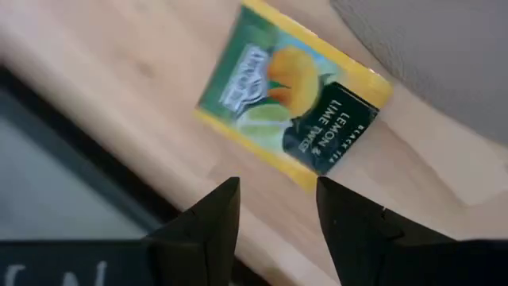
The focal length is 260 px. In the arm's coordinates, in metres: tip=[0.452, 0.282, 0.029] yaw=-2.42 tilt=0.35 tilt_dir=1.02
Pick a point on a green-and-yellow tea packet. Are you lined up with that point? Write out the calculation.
Green-and-yellow tea packet: pixel (290, 119)
Going straight down, the gripper lands at: (294, 158)
Error right in the image ≈ -0.003 m
Error up in the image ≈ 0.021 m
Image right, in the arm's axes = (cos(yaw), sin(yaw)) = (cos(-2.42), sin(-2.42)) = (-0.751, -0.661)
Image up, in the arm's axes = (-sin(yaw), cos(yaw)) = (0.661, -0.751)
Move = error right × image right + error up × image up = -0.003 × (-0.751, -0.661) + 0.021 × (0.661, -0.751) = (0.016, -0.014) m
New position = tip + move = (0.452, 0.282) + (0.016, -0.014) = (0.468, 0.268) m
Length of the move = √(0.016² + (-0.014)²) = 0.021 m
Lined up (within 0.02 m)? 0.021 ≥ 0.02, so no
